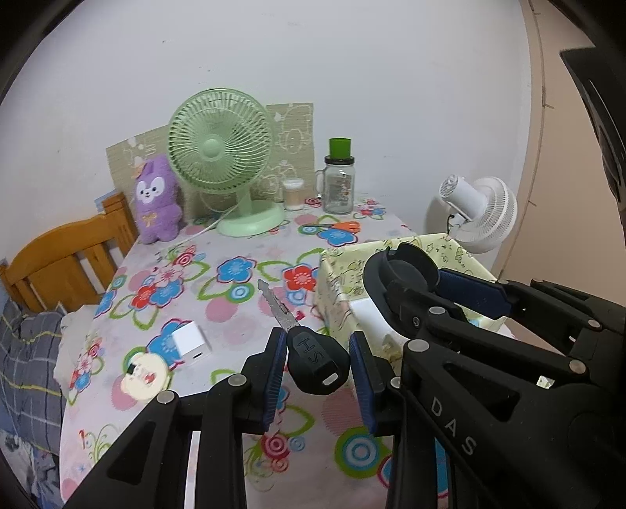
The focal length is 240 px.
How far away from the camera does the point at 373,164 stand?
0.668 m

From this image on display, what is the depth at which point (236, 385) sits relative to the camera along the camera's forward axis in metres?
0.070

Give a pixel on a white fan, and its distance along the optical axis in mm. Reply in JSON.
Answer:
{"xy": [481, 213], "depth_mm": 628}

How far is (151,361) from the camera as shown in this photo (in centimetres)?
25.2

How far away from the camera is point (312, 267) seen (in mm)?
418

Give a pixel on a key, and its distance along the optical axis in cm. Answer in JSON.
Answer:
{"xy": [313, 358], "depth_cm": 11.1}

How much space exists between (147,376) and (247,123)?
0.415 m

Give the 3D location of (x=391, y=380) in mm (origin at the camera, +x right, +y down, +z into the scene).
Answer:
(26, 36, 73)

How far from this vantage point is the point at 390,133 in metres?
0.614

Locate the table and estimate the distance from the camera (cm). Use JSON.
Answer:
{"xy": [235, 313], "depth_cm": 33.5}

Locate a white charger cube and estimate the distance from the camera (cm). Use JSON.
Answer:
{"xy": [192, 343], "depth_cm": 26.5}

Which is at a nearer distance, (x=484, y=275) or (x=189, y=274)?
(x=484, y=275)

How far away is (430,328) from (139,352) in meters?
0.355

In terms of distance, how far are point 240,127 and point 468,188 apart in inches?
26.07

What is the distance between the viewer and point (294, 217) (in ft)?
1.885

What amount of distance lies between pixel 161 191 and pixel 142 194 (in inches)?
2.27

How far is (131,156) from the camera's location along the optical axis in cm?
45.0

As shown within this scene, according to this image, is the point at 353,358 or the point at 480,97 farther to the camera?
the point at 480,97

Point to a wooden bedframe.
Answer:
(67,259)

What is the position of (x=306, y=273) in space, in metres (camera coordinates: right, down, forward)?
(-0.015, -0.001, 0.405)

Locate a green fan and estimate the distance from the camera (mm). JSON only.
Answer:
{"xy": [223, 157], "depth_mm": 366}

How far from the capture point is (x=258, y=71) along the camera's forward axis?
429 mm

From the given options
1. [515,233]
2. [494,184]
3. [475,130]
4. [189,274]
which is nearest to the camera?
[189,274]
